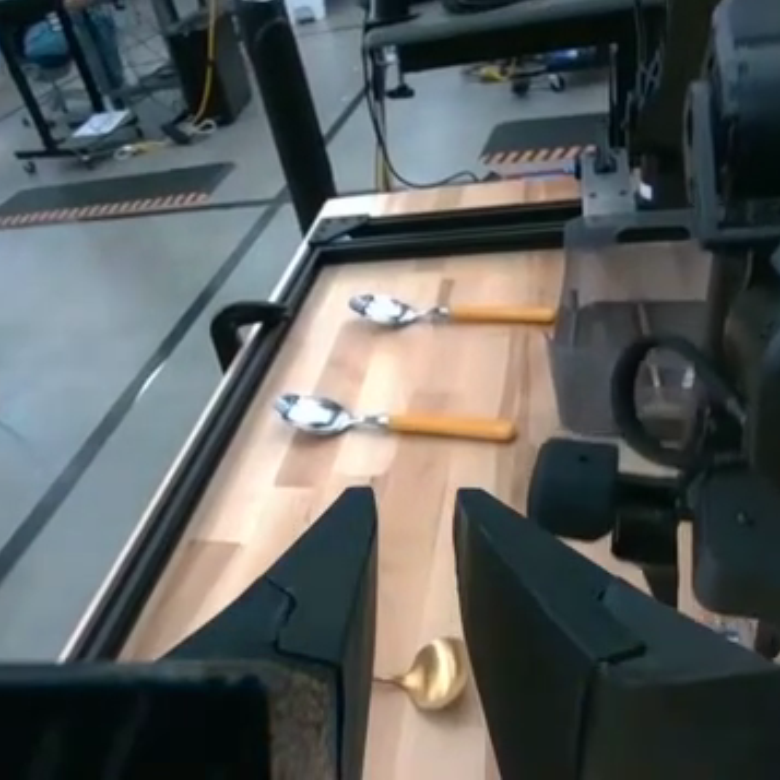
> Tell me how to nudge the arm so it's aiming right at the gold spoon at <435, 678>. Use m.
Right 0.034 meters and down 0.212 meters.
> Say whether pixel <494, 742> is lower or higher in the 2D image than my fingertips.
Lower.
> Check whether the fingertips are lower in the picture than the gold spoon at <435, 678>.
No.
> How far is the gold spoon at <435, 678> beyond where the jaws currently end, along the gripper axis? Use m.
0.201 meters.
